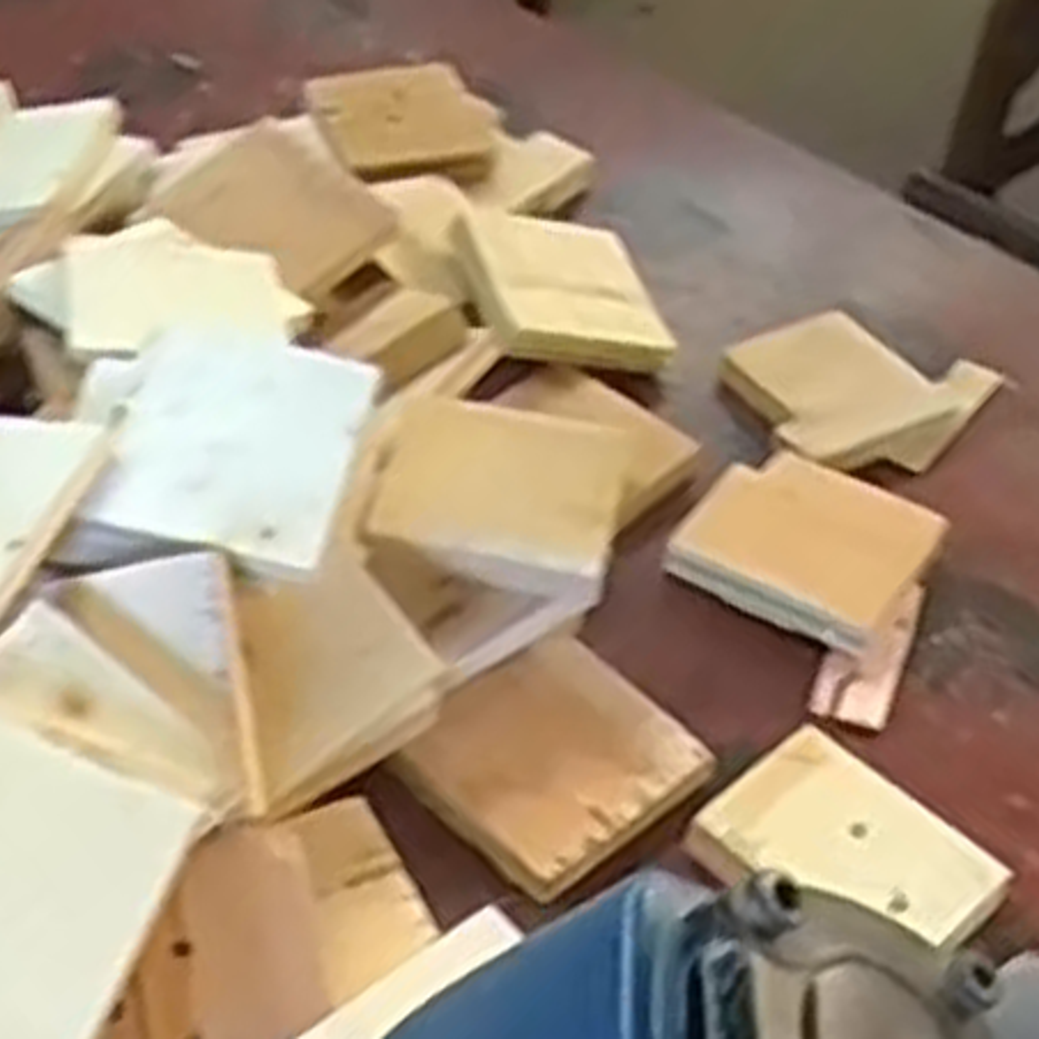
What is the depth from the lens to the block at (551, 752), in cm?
67.1
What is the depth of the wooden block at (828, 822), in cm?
64.1
